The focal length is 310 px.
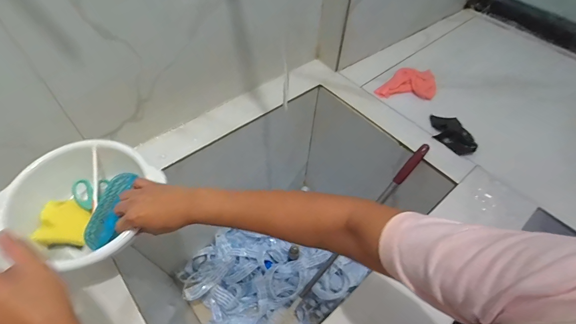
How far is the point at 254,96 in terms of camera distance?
754 millimetres

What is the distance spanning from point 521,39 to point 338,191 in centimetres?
73.4

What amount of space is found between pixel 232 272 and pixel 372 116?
21.05 inches

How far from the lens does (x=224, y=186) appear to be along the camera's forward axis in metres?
1.14

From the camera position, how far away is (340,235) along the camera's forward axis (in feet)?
1.17

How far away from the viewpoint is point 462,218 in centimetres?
64.8

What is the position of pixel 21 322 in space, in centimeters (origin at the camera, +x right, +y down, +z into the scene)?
(-21.1, 12.7, 24.9)

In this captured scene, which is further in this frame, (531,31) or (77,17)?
(531,31)

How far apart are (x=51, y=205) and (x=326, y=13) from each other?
2.189 ft

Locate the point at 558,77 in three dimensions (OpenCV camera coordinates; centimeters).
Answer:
(85.1, -26.4, 98.9)

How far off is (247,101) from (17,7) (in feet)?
1.42

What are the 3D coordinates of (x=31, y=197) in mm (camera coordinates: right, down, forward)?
(-382, 52, 469)

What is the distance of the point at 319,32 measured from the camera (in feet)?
2.57

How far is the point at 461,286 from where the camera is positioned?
0.24 m

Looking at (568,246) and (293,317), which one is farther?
(293,317)

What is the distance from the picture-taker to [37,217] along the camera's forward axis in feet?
1.56

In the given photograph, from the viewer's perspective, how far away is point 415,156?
66.8 centimetres

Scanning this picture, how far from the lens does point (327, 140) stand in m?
0.93

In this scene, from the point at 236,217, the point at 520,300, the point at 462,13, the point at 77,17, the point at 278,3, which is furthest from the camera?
the point at 462,13

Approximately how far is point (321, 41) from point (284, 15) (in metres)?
0.11

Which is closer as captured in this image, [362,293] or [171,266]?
[362,293]

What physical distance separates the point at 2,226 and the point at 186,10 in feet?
1.43

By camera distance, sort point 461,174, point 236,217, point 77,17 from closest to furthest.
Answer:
point 236,217 < point 77,17 < point 461,174
